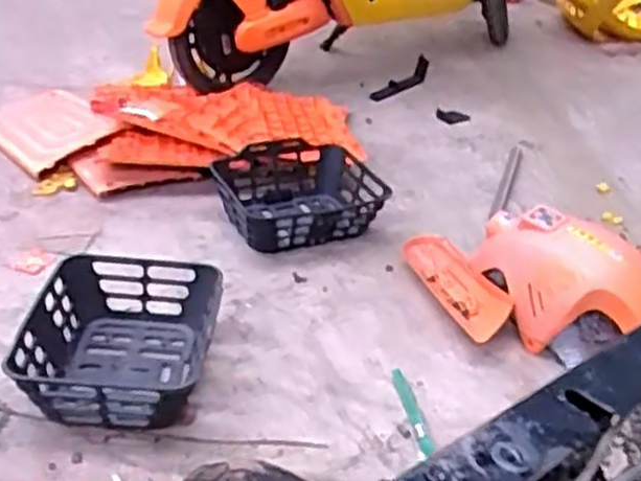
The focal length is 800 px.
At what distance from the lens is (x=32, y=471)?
115.9cm

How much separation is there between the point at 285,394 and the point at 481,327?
17.55 inches

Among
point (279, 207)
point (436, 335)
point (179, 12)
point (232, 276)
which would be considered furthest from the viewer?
point (179, 12)

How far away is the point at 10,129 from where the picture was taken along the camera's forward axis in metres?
1.93

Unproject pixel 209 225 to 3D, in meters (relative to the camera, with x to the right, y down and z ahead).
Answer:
(-0.248, -0.034, 1.797)

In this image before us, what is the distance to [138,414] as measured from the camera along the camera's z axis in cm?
123.1

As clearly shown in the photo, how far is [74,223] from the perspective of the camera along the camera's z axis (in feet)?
5.76

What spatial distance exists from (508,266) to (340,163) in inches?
22.41

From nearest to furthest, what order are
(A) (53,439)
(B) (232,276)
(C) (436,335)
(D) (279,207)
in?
(A) (53,439)
(C) (436,335)
(B) (232,276)
(D) (279,207)

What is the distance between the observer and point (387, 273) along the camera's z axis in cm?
170.0

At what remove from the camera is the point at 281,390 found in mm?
1343

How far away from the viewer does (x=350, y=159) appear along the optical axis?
194.4 cm

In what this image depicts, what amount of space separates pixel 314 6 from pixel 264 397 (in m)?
1.49

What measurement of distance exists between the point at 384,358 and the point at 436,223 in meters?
0.57

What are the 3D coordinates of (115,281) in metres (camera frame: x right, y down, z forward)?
(-0.367, 0.074, 1.438)

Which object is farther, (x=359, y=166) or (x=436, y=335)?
(x=359, y=166)

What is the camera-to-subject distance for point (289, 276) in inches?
65.09

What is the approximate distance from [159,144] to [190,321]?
0.69 metres

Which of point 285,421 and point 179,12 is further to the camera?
point 179,12

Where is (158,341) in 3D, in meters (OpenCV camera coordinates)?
(-0.285, 0.177, 1.410)

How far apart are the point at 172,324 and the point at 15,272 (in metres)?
0.36

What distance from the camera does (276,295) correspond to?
1609 millimetres

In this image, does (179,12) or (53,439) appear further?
(179,12)
